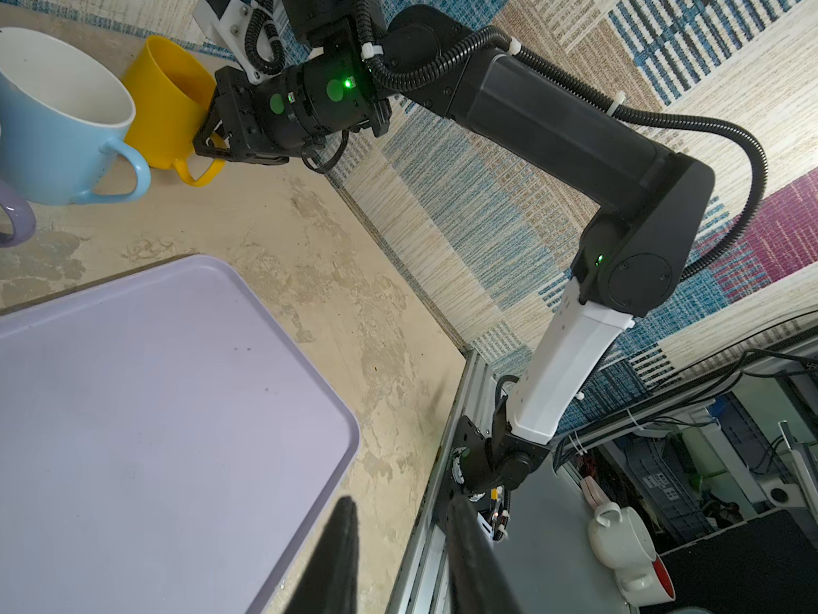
L/R offset to the yellow mug located at [166, 103] (centimeters) = left by 23.1
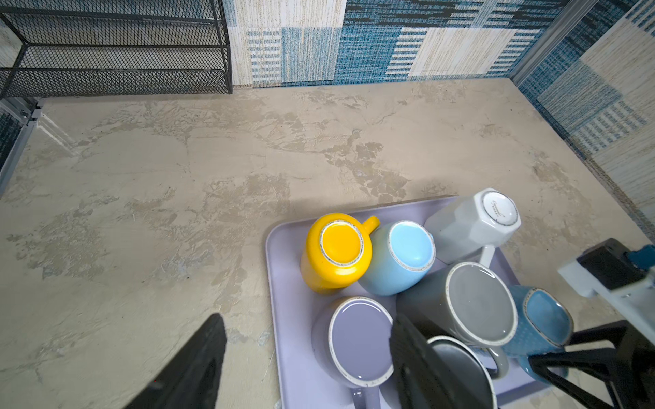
L/R offset to the lilac mug located at [351, 330] (centimeters) = right by 4.0
